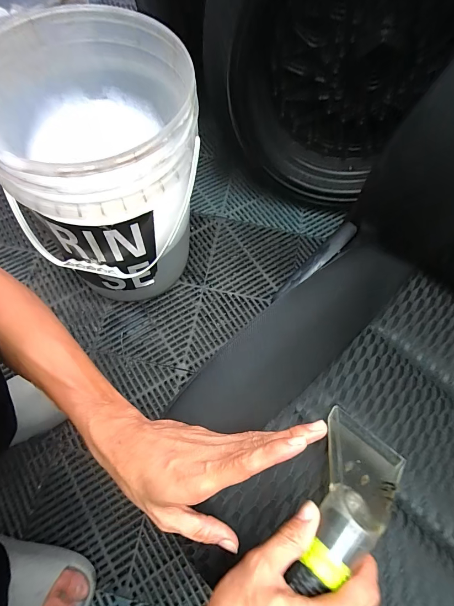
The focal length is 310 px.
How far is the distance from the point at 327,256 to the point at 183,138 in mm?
258

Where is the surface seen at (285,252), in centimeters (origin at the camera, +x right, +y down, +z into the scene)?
(13.6, -11.6, 78.4)

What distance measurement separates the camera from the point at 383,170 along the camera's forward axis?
0.41 m

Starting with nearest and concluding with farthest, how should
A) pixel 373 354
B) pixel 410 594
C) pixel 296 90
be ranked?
pixel 410 594
pixel 373 354
pixel 296 90

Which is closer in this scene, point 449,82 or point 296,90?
point 449,82

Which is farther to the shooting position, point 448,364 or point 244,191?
point 244,191

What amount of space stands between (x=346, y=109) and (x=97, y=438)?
743 millimetres

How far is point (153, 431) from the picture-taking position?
26.8cm

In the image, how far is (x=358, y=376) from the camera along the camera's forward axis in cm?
39.5

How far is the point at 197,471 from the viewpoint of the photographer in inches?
9.02

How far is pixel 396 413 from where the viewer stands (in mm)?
377

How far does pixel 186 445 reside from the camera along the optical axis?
25.2 centimetres

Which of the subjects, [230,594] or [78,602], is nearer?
[230,594]

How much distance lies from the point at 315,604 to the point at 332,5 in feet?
2.49

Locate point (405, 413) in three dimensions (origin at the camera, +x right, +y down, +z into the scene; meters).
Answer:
(0.212, 0.135, 0.380)

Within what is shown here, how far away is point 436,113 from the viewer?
34.6 centimetres

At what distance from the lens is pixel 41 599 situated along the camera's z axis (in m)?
0.39

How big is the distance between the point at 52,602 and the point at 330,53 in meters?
1.01

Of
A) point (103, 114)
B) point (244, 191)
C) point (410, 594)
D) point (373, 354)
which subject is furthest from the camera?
point (244, 191)

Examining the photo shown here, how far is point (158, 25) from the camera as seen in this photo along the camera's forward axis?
1.514 ft

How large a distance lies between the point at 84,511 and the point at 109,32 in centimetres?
77.2

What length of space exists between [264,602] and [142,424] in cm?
16.3

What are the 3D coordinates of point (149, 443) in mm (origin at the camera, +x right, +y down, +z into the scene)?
(-69, 124, 256)
